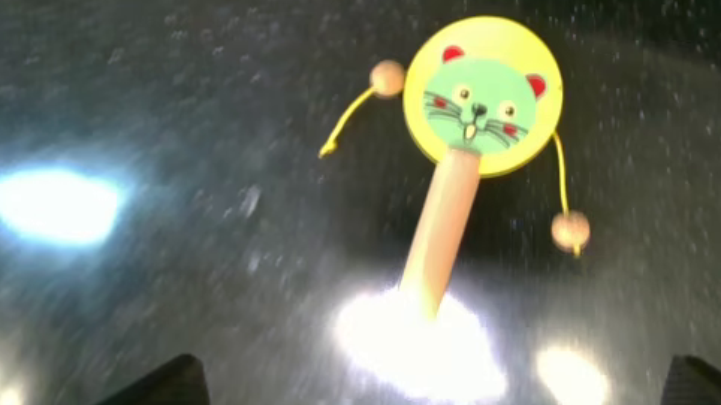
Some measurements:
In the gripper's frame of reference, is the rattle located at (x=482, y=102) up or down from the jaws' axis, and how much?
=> up by 3.3 centimetres
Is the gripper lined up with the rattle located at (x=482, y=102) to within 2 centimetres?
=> no
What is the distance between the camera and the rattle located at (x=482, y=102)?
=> 15.4 centimetres
